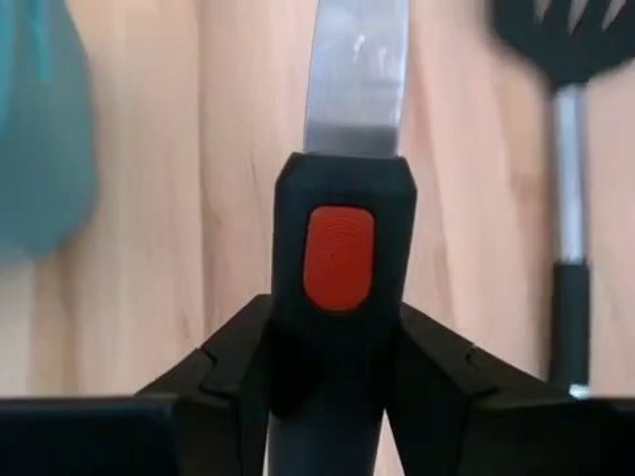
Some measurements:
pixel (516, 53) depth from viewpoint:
30.3 cm.
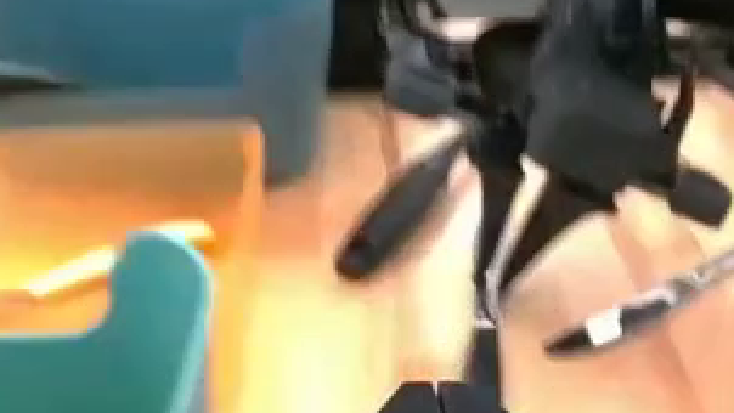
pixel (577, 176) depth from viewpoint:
34.4 cm.
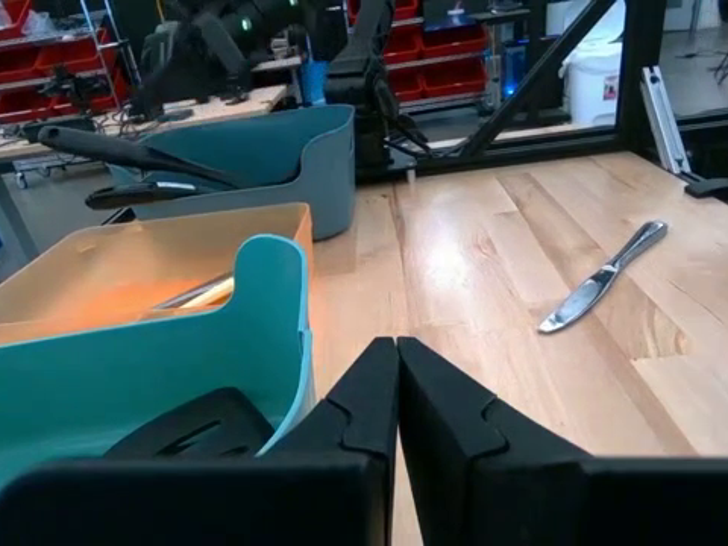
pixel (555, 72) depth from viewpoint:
65.1 cm.
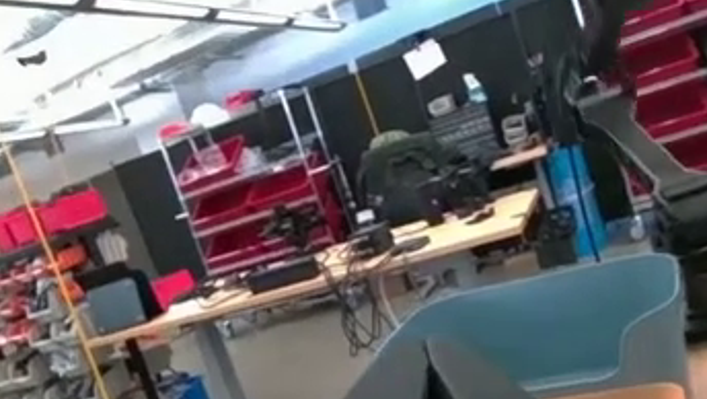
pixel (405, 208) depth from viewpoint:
298.3 cm.
